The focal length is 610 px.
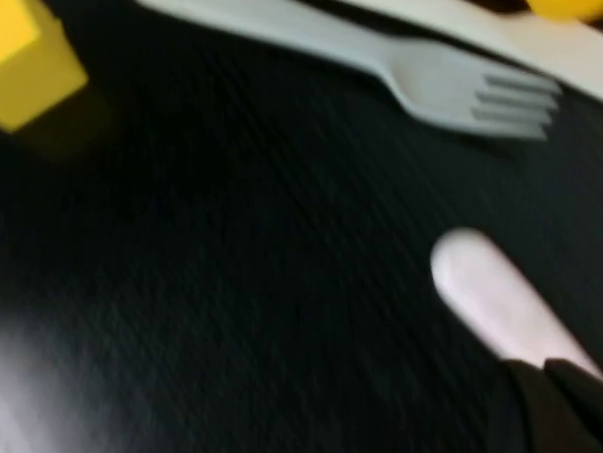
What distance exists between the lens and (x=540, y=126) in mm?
221

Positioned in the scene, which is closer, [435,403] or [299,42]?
[435,403]

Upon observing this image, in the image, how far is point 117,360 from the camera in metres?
0.216

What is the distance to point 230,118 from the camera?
0.757ft

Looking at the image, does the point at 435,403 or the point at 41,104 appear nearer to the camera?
the point at 435,403

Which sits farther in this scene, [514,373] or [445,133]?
[445,133]

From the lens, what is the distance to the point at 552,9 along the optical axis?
22.9 cm

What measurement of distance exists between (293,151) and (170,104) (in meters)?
0.051

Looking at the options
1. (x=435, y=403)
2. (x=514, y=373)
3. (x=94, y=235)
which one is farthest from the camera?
(x=94, y=235)

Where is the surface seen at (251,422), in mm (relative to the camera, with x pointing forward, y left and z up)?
(207, 17, -66)

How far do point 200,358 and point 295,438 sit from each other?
42 mm

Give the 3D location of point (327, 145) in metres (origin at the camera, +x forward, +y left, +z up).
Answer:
(0.225, -0.009, 0.030)

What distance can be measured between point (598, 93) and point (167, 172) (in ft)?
0.516

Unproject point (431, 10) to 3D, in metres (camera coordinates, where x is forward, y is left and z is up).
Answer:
(0.233, -0.048, 0.080)

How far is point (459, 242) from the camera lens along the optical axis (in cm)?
21.2

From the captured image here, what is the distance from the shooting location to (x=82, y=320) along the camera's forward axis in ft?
0.723

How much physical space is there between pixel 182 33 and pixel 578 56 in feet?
0.481

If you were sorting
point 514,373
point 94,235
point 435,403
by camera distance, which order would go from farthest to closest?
point 94,235 > point 435,403 > point 514,373

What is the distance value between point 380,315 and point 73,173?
0.126 meters

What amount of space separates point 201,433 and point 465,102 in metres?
0.148

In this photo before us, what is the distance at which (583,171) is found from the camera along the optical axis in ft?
0.708

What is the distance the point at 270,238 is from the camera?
0.220 metres

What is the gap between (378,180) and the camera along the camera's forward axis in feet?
0.725
